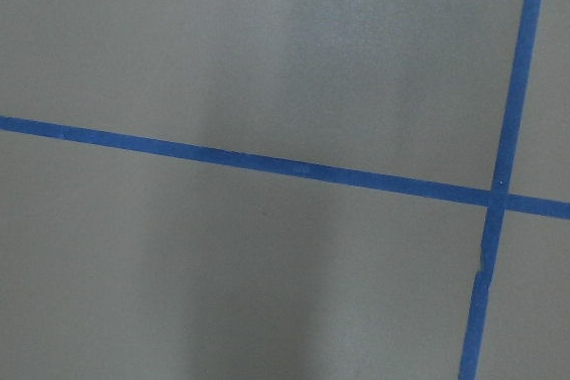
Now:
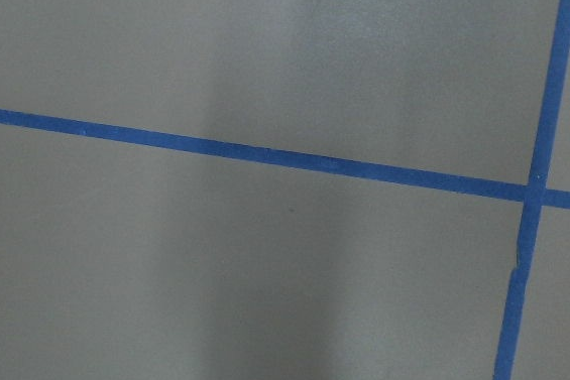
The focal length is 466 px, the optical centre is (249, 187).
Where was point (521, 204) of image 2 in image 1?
[485, 208]
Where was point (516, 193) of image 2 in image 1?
[480, 197]
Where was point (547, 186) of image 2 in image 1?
[509, 192]
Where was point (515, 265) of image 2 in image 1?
[479, 268]
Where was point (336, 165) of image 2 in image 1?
[308, 170]
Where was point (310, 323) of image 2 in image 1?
[282, 324]
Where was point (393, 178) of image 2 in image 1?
[363, 183]
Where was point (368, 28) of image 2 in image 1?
[340, 38]
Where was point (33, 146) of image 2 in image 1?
[11, 149]
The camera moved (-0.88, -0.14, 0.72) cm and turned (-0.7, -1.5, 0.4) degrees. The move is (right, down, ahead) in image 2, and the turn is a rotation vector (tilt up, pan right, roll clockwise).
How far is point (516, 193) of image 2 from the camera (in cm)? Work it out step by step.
In image 1: (480, 197)
Lens distortion: small
With the camera's turn undone = (480, 197) rotated by (0.7, 1.5, -0.4) degrees = (495, 190)
Parallax in x = 495 - 516 = -21 px
Pixels from centre = 495 - 249 = 246 px
Depth = (focal length · move right - pixels from centre · move ahead) / parallax = (466 · (-0.88) - 246 · 0.72) / (-21) = (-410.08 - 177.12) / (-21) = -587.2 / (-21) = 28.0 cm
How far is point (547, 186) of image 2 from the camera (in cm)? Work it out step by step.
In image 1: (509, 192)
Lens distortion: small
With the camera's turn undone = (509, 192) rotated by (0.7, 1.5, -0.4) degrees = (525, 184)
Parallax in x = 525 - 547 = -22 px
Pixels from centre = 525 - 249 = 276 px
Depth = (focal length · move right - pixels from centre · move ahead) / parallax = (466 · (-0.88) - 276 · 0.72) / (-22) = (-410.08 - 198.72) / (-22) = -608.8 / (-22) = 27.7 cm
